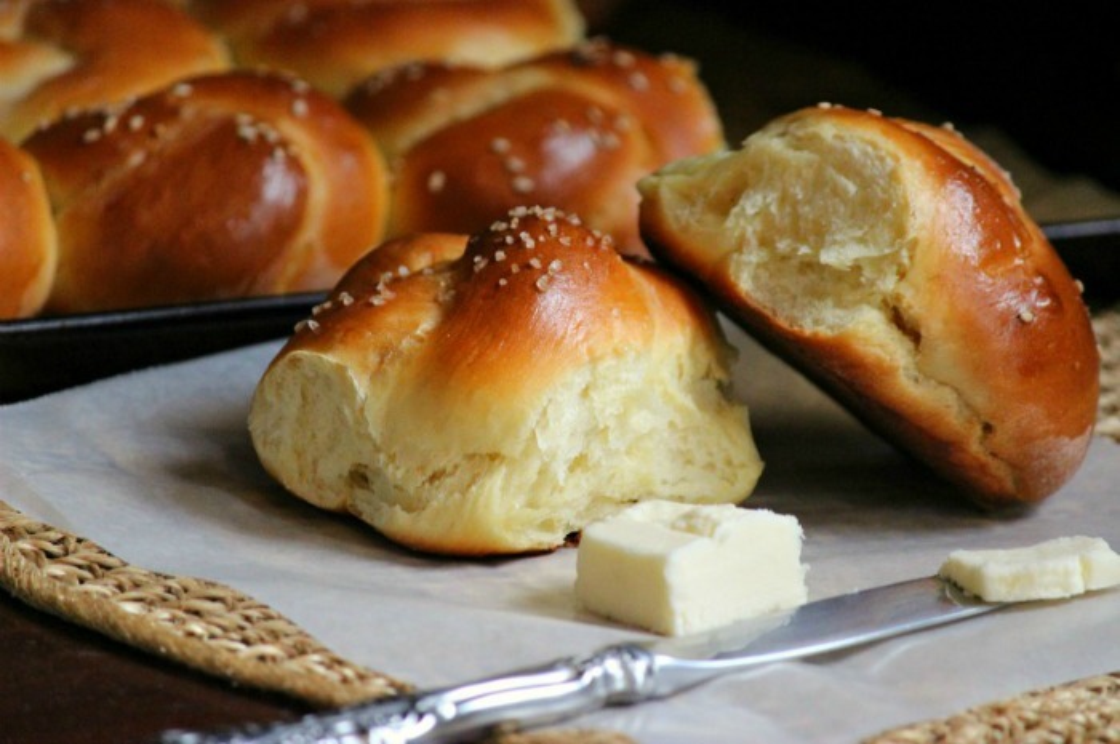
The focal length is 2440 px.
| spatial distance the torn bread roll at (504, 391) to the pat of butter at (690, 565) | 1.8 inches |
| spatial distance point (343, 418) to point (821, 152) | 3.5 inches |
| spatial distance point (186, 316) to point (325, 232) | 2.5 inches |
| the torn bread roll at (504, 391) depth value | 15.0 inches |
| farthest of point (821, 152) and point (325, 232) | point (325, 232) |
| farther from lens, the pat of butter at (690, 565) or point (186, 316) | point (186, 316) |
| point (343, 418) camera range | 15.5 inches |
